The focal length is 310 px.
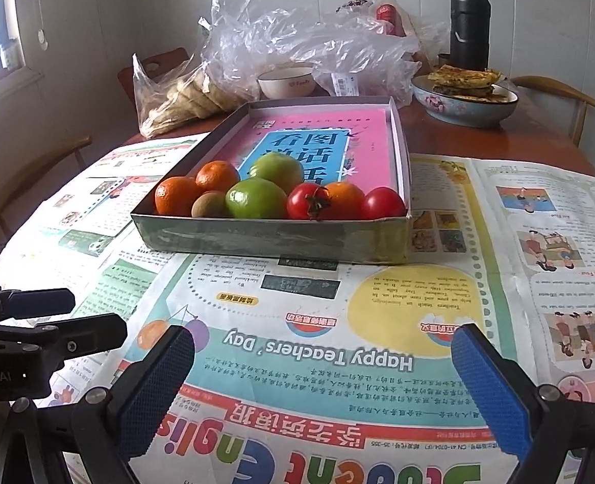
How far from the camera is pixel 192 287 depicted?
0.731 ft

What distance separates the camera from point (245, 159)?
35.7 cm

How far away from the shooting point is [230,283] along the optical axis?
22.1cm

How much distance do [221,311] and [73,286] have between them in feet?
0.55

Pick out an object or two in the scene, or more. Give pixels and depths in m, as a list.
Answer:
- black flask [470, 23]: 0.511 m
- small brown fruit [208, 204]: 0.225 m
- shallow grey box [272, 237]: 0.217 m
- white bowl [288, 81]: 0.499 m

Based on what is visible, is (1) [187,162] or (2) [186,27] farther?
(2) [186,27]

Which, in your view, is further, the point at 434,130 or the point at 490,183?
the point at 434,130

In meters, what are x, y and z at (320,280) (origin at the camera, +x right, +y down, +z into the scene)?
(0.016, 0.026, 0.212)

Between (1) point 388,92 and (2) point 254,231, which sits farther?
(1) point 388,92

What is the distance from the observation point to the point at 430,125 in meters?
0.41

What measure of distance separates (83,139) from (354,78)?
95.8 centimetres

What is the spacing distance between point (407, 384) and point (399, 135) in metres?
0.24

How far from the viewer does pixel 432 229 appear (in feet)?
0.78

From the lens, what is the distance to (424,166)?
0.32m

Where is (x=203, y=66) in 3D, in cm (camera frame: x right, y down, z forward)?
(-17.6, -31.4, 48.6)

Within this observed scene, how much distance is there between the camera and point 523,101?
513 mm

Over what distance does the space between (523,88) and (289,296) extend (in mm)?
1351

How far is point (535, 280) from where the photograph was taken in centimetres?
17.8
